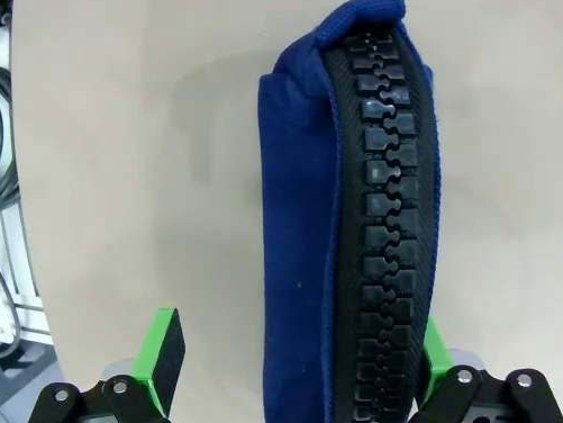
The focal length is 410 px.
Of the pouch @ (357,224) and pixel (6,110), the one with the larger depth is pixel (6,110).
Pixel (124,330) is at a depth of 22.2 cm.
From the viewpoint of this photo, pixel (153,380) is 10.8 cm away.
